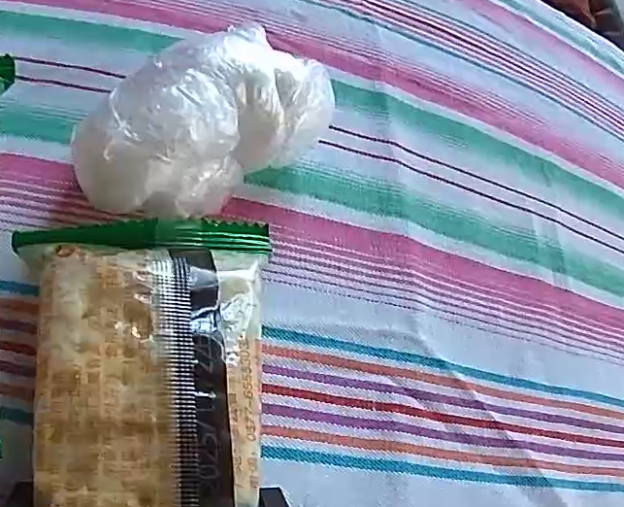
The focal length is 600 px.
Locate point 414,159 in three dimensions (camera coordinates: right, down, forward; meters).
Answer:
(0.037, -0.033, 0.205)

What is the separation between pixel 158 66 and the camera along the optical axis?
139mm

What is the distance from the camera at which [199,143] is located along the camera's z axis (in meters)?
0.132

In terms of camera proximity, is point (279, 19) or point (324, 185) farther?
point (279, 19)

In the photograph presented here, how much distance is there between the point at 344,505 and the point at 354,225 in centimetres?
8.0

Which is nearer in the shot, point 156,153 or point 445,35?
point 156,153

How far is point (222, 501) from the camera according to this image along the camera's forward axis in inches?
3.97

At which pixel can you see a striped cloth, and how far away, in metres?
(486,270), 0.193 metres

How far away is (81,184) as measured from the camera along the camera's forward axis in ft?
0.439

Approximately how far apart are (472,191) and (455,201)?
1.2 centimetres

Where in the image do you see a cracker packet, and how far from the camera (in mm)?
[147,445], 101 mm

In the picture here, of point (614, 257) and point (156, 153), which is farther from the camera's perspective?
point (614, 257)

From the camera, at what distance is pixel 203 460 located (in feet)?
0.338

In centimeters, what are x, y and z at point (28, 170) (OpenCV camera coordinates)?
(-7.2, -2.3, 14.2)

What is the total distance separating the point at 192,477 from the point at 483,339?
4.24 inches

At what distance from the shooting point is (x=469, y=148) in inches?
8.75

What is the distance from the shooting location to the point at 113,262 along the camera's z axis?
11.7 cm

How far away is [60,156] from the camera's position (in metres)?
0.148

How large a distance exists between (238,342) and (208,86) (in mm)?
61
